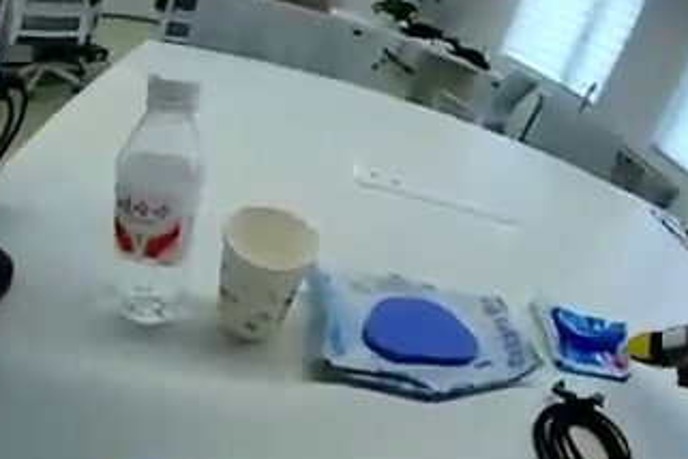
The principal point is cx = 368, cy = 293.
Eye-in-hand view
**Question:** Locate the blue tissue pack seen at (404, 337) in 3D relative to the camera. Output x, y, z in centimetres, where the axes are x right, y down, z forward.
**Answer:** [3.0, 4.5, 37.2]

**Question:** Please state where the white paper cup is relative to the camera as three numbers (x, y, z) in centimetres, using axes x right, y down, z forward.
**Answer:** [-6.3, -2.6, 29.3]

